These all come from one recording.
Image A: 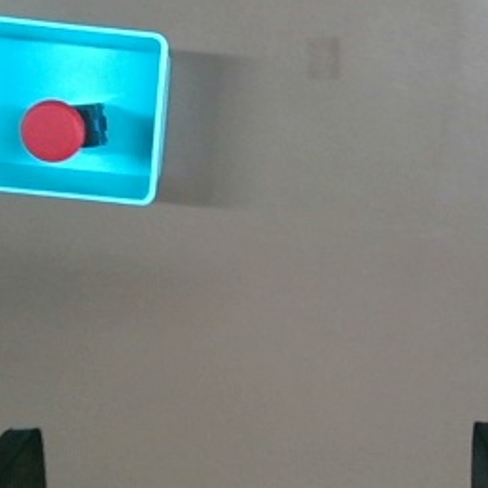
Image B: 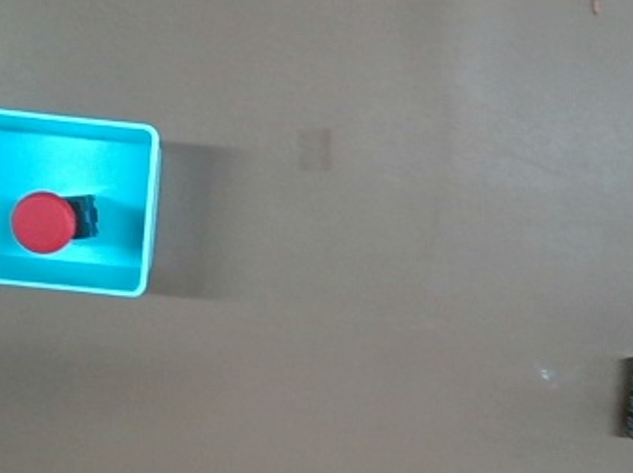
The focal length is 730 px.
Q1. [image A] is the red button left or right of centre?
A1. left

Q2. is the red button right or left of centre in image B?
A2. left

